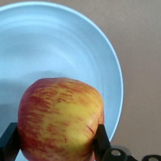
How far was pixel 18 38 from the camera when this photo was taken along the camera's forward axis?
7.45 inches

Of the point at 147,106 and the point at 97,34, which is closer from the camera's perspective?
the point at 97,34

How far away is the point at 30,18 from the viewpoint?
187 mm

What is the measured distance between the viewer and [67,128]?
0.129 metres

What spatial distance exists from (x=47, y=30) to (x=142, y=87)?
169mm

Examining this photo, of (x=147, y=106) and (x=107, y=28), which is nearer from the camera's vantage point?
(x=107, y=28)

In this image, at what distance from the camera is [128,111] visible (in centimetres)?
29.5

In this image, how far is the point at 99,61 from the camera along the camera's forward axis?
0.237 meters

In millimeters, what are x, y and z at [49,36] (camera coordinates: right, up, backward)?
(-33, 46, -204)

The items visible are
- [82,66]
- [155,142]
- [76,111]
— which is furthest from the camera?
[155,142]

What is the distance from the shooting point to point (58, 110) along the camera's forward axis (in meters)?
0.132

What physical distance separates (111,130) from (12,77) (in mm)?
133

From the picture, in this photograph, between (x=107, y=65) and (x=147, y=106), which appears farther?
(x=147, y=106)

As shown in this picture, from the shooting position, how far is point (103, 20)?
0.244 metres

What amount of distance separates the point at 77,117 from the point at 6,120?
0.337 ft

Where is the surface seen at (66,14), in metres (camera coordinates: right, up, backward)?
(-0.014, 0.066, -0.198)

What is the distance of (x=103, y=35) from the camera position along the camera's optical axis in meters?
0.218

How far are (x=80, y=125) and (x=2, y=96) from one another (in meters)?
0.101

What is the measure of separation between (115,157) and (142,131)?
0.218 metres

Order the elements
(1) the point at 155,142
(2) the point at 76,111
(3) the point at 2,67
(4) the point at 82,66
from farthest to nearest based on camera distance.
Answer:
(1) the point at 155,142 → (4) the point at 82,66 → (3) the point at 2,67 → (2) the point at 76,111

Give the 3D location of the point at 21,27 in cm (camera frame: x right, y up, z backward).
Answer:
(-5.7, 5.1, -18.7)

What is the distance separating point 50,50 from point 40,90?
0.260ft

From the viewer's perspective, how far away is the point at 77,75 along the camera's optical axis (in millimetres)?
233
